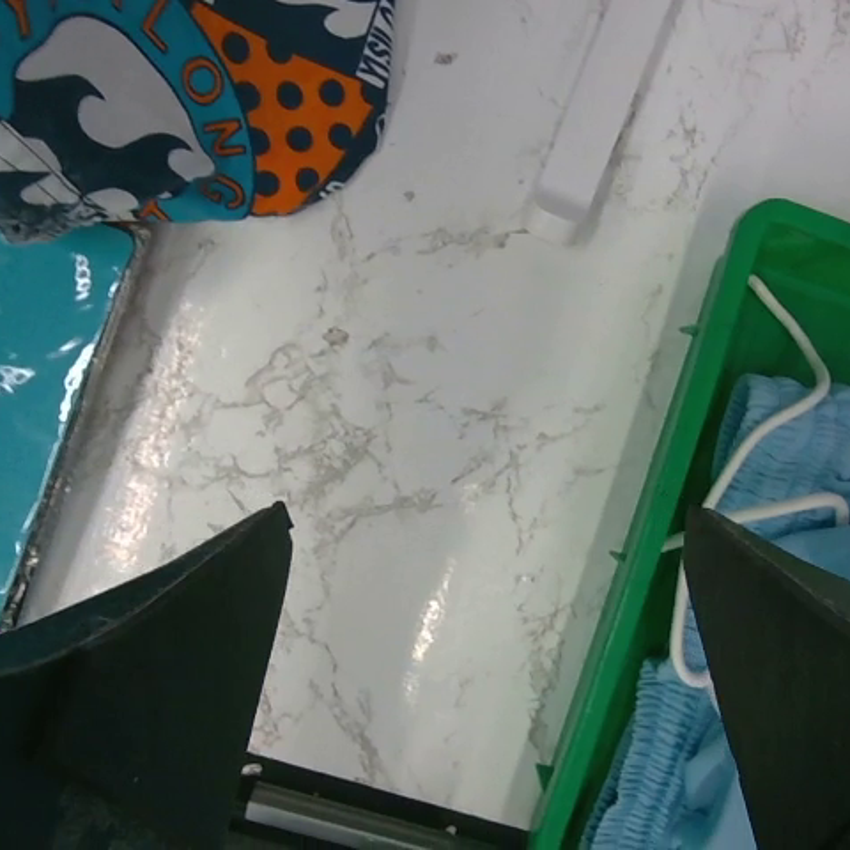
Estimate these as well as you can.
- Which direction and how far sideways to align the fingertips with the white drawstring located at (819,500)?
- Right: 6.0 inches
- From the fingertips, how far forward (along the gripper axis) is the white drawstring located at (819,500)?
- Roughly 3.9 inches
